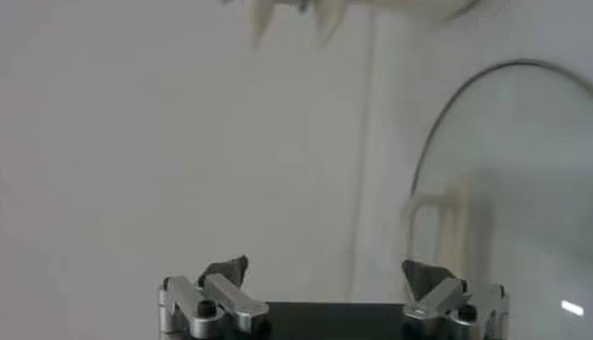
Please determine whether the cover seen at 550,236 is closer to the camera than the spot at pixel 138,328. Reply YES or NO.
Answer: YES
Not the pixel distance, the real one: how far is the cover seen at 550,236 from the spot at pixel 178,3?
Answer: 59 cm
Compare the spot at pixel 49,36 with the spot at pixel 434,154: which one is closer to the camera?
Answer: the spot at pixel 434,154
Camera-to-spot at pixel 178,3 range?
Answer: 62 cm
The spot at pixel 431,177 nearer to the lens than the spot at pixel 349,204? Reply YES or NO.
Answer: YES
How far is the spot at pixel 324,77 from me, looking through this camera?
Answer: 64 cm
